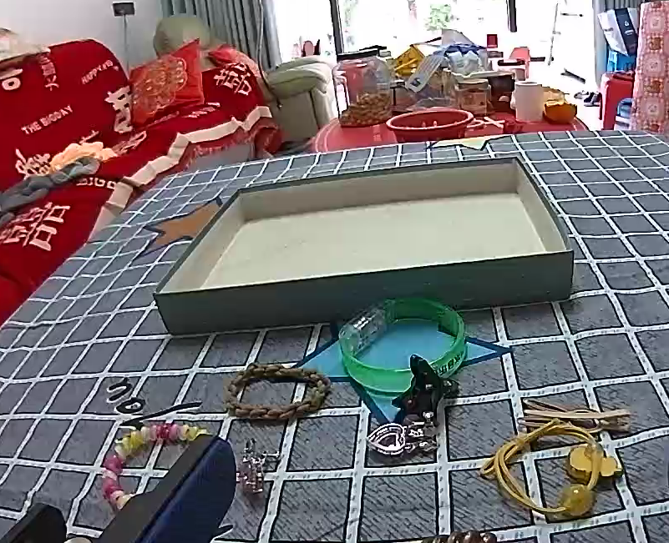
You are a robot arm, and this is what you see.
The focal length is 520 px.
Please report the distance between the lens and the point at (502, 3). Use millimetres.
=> 4177
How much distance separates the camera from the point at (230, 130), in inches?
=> 84.1
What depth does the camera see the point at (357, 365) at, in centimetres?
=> 27.8
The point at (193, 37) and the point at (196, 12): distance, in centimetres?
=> 75.5
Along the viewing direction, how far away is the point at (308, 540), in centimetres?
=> 19.8
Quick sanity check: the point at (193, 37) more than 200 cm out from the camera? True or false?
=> true
